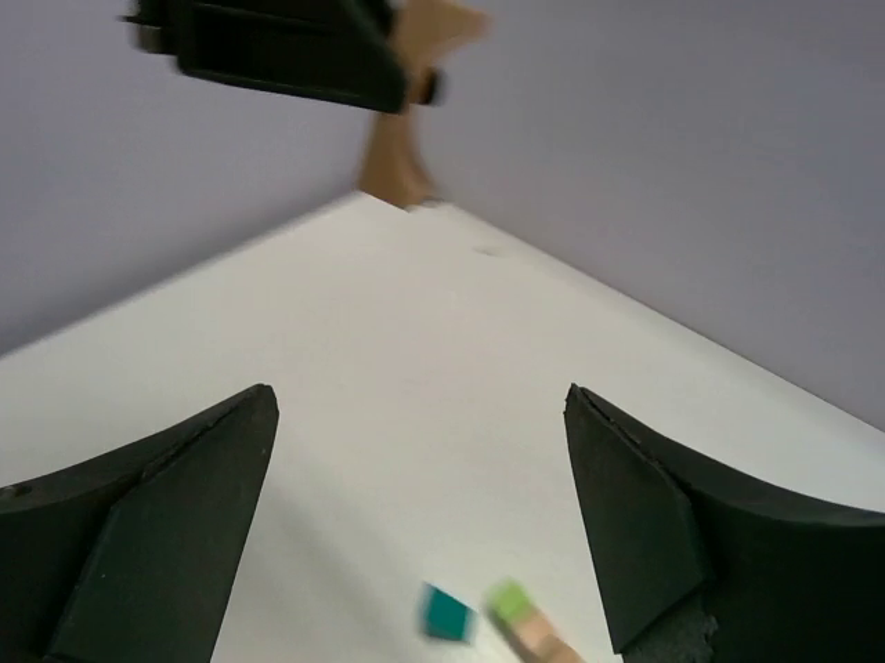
Gripper needs clearance from the lime-green block at pixel 512,604. Right or left?
=> left
Judging by the camera view, is the teal block at pixel 447,620 within 100 mm of the gripper's fingertips, straight-line? True or false?
=> false
Assess: does a 42 mm forward motion of the gripper take the fingertips past the lime-green block at pixel 512,604? True or false?
=> true
